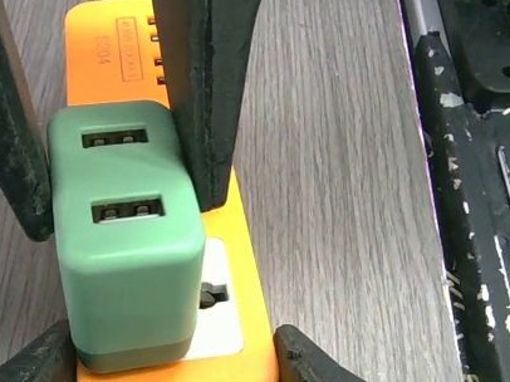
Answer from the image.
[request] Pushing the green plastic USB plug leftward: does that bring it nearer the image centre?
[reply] No
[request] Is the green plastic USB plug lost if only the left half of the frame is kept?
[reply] No
